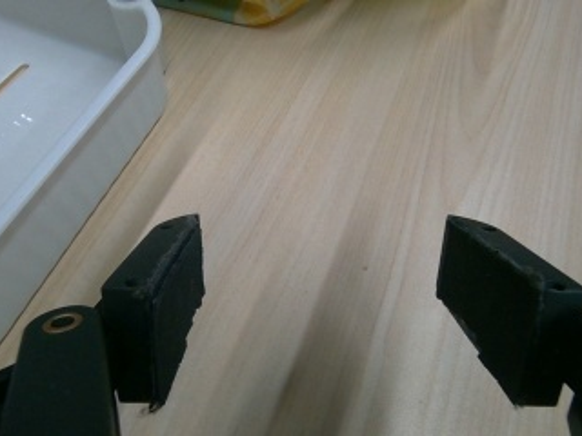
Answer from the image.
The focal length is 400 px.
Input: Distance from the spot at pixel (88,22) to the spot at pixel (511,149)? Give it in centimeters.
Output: about 19.4 cm
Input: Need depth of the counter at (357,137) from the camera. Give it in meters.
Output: about 0.174 m
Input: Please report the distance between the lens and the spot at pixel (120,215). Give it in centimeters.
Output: about 15.0 cm
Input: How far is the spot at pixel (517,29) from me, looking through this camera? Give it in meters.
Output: about 0.212 m
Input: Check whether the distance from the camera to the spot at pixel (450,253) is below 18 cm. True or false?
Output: true
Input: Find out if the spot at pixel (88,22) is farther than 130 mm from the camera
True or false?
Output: true
